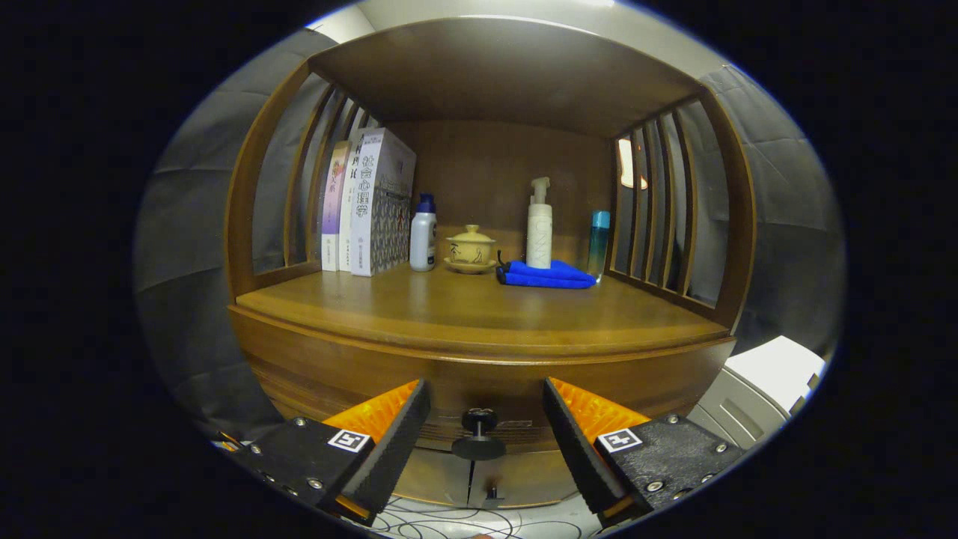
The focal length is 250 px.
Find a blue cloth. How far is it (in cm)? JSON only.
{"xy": [520, 275], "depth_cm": 32.7}
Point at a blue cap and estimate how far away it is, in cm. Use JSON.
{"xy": [600, 215], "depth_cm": 38.1}
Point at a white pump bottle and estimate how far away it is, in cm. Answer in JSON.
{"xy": [540, 210], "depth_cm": 39.3}
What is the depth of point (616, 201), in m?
0.44
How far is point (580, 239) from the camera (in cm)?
48.4
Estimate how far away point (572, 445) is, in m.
0.08
